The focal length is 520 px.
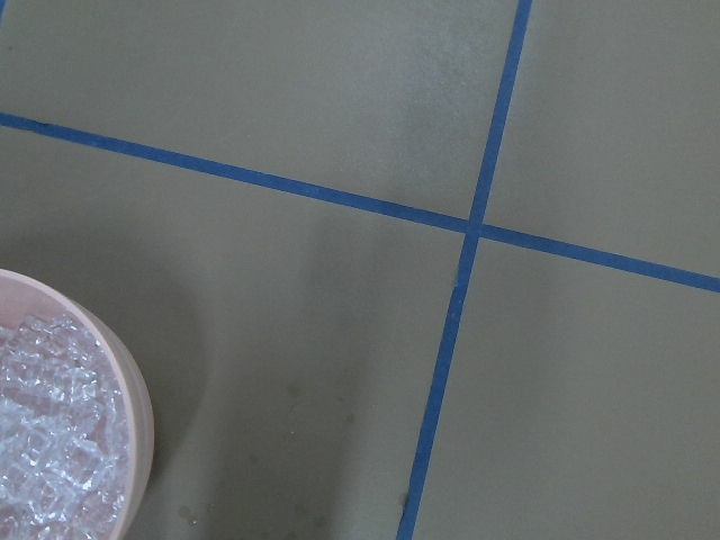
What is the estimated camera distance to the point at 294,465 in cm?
35.1

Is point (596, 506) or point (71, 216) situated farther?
point (71, 216)

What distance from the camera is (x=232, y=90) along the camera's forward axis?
0.394 meters

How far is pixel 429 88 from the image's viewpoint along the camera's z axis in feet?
1.281

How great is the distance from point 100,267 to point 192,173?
0.310 ft

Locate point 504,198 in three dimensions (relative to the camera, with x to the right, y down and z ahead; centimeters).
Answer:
(10.3, -5.0, 37.6)

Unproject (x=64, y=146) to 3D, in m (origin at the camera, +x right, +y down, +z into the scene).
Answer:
(-0.223, -0.092, 0.391)

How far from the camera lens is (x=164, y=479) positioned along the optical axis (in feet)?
1.154

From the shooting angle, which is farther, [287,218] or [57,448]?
[287,218]

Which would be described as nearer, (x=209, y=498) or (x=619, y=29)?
(x=209, y=498)

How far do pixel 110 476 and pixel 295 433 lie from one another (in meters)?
0.115

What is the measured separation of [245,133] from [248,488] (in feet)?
0.828

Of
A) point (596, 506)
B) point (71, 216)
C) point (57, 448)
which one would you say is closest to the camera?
point (57, 448)

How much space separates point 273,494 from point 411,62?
326mm

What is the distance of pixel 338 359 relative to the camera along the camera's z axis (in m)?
0.361

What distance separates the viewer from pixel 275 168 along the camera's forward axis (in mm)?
384

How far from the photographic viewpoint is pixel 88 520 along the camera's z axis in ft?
1.009

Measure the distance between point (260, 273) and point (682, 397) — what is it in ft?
0.992

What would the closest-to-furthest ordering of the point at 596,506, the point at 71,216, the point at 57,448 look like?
1. the point at 57,448
2. the point at 596,506
3. the point at 71,216

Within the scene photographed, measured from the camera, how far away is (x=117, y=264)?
37.6 centimetres

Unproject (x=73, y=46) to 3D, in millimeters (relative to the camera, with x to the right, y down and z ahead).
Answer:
(-224, -173, 404)

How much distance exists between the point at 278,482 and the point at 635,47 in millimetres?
409

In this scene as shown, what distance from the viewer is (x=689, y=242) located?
36.8 cm
